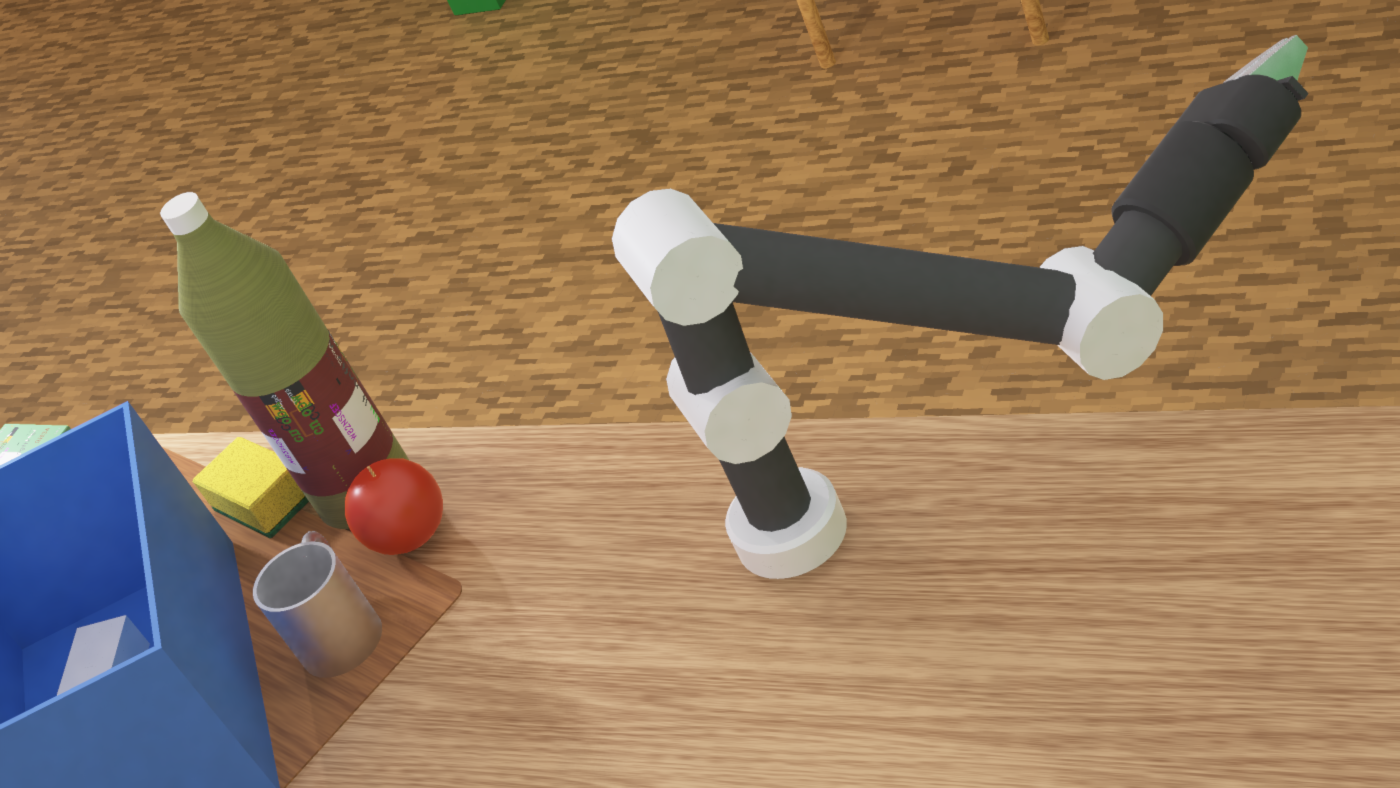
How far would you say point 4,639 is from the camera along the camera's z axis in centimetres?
158.3

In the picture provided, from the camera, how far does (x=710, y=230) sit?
1203 millimetres

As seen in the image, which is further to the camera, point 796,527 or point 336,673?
point 336,673

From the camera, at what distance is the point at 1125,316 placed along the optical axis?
1239 millimetres

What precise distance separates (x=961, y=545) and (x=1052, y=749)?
0.627ft

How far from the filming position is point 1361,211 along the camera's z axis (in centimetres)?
261.0

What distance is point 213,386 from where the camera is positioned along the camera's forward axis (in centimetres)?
326.7

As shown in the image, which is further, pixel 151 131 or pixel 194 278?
pixel 151 131

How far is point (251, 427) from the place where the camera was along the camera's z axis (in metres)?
3.141

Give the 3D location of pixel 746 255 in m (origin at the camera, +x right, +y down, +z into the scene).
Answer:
(0.029, -0.088, 1.216)

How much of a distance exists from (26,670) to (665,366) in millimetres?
1418

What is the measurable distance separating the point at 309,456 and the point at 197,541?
10.9 cm

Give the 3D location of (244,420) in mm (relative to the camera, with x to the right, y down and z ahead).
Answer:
(-750, 44, 3162)

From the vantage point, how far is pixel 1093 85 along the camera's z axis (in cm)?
302.8

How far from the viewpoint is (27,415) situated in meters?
3.405

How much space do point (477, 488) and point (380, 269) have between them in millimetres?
1851

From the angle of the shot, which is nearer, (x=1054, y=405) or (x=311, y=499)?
(x=311, y=499)
